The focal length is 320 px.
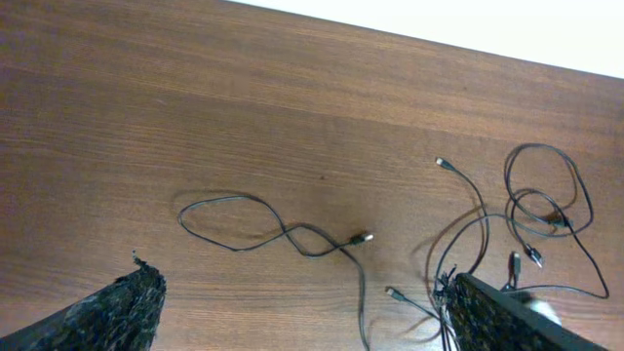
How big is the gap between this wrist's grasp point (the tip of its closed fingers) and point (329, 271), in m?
0.35

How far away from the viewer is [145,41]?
42.6 cm

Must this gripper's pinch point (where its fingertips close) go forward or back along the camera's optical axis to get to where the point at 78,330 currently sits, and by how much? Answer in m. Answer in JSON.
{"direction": "back", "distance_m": 0.034}

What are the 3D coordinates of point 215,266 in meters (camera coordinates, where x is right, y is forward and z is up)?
(-0.125, 0.406, -0.117)

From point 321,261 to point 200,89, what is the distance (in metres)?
0.29

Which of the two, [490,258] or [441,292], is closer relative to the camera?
[441,292]

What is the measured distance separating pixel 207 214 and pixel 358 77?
293 mm

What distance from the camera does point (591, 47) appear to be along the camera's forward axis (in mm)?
492

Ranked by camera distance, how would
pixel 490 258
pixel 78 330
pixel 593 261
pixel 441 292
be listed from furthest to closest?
pixel 593 261 → pixel 490 258 → pixel 441 292 → pixel 78 330

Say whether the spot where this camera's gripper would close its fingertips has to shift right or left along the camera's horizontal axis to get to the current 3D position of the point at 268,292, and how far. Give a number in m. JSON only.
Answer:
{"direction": "left", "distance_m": 0.057}

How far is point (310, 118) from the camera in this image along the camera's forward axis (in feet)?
1.49

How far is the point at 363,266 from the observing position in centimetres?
44.1

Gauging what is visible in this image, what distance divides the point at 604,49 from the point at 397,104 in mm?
343

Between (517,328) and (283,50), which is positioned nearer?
(517,328)

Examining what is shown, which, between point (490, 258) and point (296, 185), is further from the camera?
point (490, 258)

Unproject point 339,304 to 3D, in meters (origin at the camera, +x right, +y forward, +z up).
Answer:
(0.036, 0.428, -0.175)

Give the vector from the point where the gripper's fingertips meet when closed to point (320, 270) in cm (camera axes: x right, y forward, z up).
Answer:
(1.1, 33.4, -9.5)

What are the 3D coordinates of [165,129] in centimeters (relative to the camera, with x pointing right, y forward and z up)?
(-19.5, 41.7, 6.1)

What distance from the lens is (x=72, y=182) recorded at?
1.274 ft

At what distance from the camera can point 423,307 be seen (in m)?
0.45

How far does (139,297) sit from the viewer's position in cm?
8.2

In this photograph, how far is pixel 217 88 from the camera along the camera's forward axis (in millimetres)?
436

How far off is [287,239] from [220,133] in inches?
6.67

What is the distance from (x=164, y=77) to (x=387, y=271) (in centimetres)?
40.7

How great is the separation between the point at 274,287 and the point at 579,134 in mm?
568

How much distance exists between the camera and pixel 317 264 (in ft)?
1.41

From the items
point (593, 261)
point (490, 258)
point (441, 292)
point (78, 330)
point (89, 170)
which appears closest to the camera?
point (78, 330)
